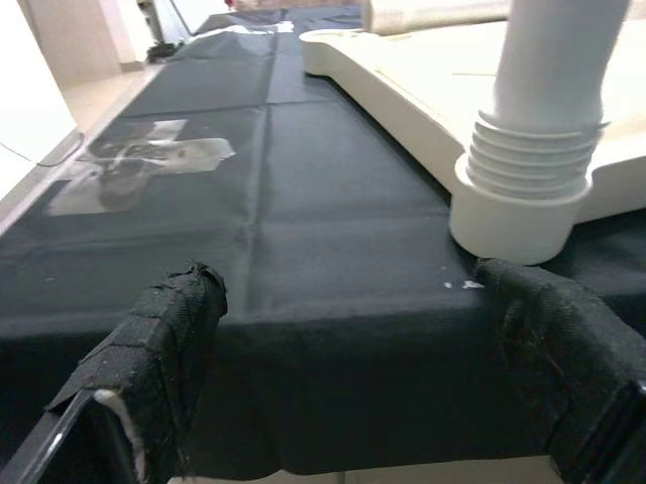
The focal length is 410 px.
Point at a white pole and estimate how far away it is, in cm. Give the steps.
Position in the image: (523, 184)
Edge pixels: (480, 113), (597, 137)
Size in pixels = √((597 − 480)² + (137 − 113)²) = 119 px
True size ≈ 4.1 cm
Depth = focal length × true size ÷ size in pixels = 410 × 4.1 ÷ 119 = 14.1 cm
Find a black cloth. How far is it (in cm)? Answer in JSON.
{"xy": [357, 355], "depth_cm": 15.2}
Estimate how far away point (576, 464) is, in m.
0.067
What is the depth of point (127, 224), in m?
0.220
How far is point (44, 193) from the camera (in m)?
0.256
